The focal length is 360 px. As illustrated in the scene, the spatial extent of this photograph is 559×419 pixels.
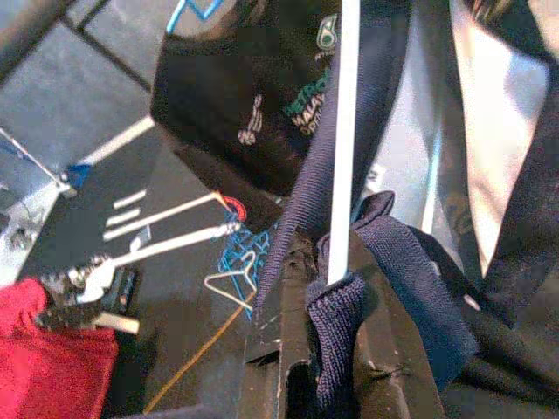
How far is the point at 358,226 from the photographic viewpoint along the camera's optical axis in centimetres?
11.6

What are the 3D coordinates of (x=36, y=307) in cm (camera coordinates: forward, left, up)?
(102.1, 71.5, -28.9)

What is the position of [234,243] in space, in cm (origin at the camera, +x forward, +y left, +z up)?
(125.2, 16.6, -12.2)

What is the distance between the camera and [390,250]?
4.15 inches

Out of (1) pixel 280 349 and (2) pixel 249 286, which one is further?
(2) pixel 249 286

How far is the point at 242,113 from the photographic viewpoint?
54.0 cm

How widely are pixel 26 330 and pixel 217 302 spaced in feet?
1.78

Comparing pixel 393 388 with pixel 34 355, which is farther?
pixel 34 355

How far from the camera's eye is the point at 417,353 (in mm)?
63

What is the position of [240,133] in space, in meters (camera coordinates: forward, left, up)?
(0.563, 0.065, 0.120)

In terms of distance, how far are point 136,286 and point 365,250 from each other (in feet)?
5.03

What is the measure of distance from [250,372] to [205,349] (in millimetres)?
1140

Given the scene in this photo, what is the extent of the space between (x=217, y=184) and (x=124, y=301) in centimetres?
105.1

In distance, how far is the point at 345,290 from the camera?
0.07 meters

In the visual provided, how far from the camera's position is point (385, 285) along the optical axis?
74mm

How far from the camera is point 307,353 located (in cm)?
6.1

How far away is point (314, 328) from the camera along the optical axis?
6.8 centimetres

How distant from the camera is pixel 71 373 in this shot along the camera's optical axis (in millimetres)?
1005

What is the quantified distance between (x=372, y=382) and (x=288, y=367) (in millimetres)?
15

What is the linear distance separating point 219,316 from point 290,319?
1137 mm
